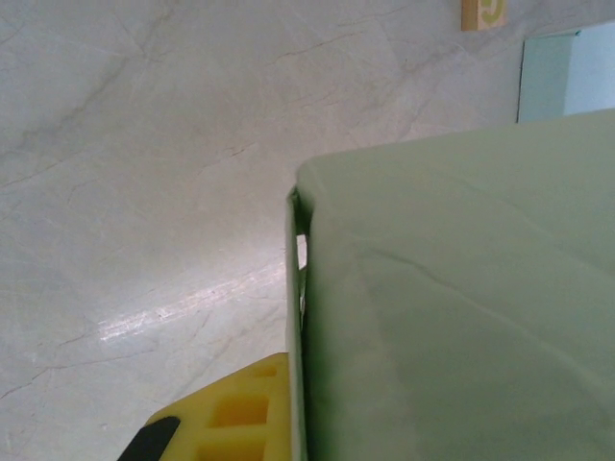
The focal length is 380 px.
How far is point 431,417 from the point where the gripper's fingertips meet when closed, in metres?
0.038

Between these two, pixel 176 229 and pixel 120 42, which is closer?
pixel 120 42

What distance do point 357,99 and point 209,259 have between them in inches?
5.87

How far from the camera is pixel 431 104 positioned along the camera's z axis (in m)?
0.290

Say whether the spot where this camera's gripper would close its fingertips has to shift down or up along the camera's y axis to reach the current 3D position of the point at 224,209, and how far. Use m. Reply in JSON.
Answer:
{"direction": "up", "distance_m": 0.049}

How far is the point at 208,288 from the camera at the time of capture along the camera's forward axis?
256 millimetres

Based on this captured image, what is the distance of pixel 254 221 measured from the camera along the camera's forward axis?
0.837 ft

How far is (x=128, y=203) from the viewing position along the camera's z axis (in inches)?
8.48

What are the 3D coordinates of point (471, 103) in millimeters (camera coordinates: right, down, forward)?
(139, -106, 308)

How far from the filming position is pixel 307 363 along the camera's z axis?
8.3cm

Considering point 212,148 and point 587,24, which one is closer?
point 212,148

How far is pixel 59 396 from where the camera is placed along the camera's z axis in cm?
23.4

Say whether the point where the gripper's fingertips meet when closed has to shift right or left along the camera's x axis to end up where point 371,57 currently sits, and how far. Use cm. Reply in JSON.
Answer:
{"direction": "right", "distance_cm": 4.6}

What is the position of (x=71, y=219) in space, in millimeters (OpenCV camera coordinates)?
(-126, -7, 205)

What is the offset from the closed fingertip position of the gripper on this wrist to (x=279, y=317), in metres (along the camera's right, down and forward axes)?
(-0.018, 0.031, 0.197)

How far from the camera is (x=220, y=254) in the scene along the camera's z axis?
252 millimetres

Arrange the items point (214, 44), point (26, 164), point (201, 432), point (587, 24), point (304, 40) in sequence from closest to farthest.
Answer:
point (201, 432), point (26, 164), point (214, 44), point (304, 40), point (587, 24)

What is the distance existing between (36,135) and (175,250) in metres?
0.095

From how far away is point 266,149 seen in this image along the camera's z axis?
243 millimetres

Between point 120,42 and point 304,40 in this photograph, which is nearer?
point 120,42

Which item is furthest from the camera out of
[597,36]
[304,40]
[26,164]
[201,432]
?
[597,36]

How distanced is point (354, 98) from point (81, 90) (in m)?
0.164

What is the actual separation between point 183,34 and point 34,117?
0.281 ft

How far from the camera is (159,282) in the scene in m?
0.239

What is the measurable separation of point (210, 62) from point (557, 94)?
273 mm

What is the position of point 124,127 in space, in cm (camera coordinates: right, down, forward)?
(-9.6, -5.6, 20.2)

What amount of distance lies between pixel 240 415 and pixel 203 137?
0.597ft
